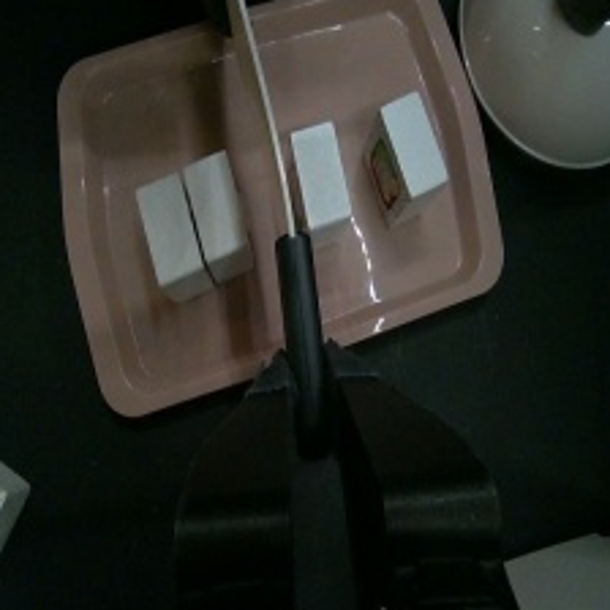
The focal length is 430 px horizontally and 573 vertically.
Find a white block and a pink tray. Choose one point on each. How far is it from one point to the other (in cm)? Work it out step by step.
White block: pixel (181, 273), depth ≈ 19.4 cm
Pink tray: pixel (132, 118), depth ≈ 24.2 cm
Gap across the image ≈ 8.2 cm
Depth gap = 24.2 − 19.4 = 4.8 cm
Straight-line distance = √(gap across the image² + depth gap²) = √(8.2² + 4.8²) = 9.5 cm
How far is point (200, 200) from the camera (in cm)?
19.1
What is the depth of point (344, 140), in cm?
24.7
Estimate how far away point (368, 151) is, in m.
0.23
